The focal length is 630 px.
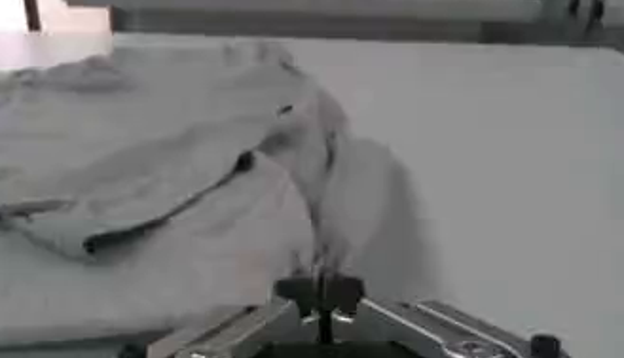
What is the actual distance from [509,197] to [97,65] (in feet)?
1.162

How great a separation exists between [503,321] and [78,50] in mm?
497

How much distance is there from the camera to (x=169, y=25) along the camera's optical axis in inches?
61.15

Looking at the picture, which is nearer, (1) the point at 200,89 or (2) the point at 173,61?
(1) the point at 200,89

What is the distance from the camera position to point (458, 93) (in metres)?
0.533

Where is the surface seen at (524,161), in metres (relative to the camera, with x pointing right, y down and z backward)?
(0.141, -0.012, -0.419)

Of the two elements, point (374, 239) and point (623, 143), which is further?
point (623, 143)

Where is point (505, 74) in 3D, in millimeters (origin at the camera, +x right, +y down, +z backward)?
(179, -96, -579)

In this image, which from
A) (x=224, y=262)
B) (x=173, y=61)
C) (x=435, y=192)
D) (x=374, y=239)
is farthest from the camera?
(x=173, y=61)

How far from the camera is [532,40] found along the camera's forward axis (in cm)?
125.9

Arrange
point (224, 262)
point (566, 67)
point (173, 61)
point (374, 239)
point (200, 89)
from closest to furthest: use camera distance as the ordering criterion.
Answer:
point (224, 262) → point (374, 239) → point (200, 89) → point (173, 61) → point (566, 67)

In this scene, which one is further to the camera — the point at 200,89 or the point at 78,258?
the point at 200,89

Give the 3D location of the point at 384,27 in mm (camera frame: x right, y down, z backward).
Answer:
(174, -367, -1512)

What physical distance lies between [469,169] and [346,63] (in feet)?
0.752

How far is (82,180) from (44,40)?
0.356m

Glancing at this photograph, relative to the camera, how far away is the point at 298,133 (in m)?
0.379

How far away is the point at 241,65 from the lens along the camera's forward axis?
1.730 ft

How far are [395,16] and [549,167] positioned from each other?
2.684 feet

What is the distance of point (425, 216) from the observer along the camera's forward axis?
1.157ft

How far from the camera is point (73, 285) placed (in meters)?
0.277

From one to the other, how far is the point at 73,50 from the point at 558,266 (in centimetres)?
49.6

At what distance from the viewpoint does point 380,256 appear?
0.318 m

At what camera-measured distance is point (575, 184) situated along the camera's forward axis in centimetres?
39.0
